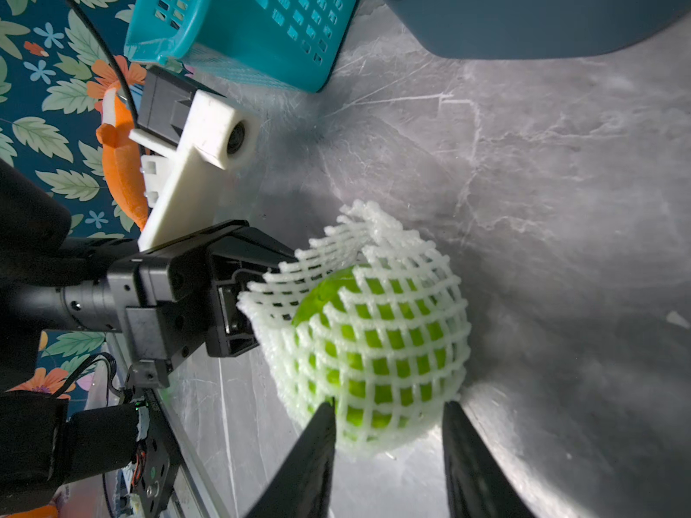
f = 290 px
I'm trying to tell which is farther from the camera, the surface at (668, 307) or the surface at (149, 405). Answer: the surface at (149, 405)
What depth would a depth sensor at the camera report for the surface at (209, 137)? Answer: 149 mm
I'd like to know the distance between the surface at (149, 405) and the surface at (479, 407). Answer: 405 mm
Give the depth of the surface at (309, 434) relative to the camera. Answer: 79 mm
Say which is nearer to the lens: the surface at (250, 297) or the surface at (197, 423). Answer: the surface at (250, 297)
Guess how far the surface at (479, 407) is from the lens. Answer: 131 mm
